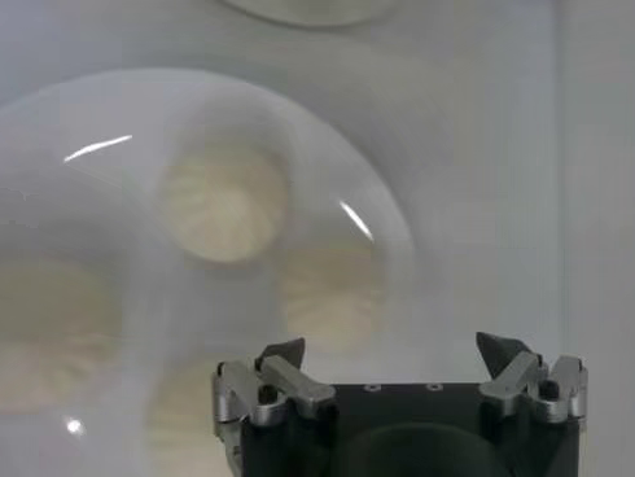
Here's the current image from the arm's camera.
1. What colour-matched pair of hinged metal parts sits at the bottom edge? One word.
Gripper
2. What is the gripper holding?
The gripper isn't holding anything.
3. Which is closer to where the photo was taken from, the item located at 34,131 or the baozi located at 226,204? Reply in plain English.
When the item located at 34,131 and the baozi located at 226,204 are compared by distance to the camera, the closer is the item located at 34,131.
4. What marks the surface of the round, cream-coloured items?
Radiating pleats or folds
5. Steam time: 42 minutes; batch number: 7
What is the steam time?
The steam time is 42 minutes.
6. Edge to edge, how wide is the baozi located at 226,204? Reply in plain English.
Measured across, the baozi located at 226,204 comes to 3.1 in.
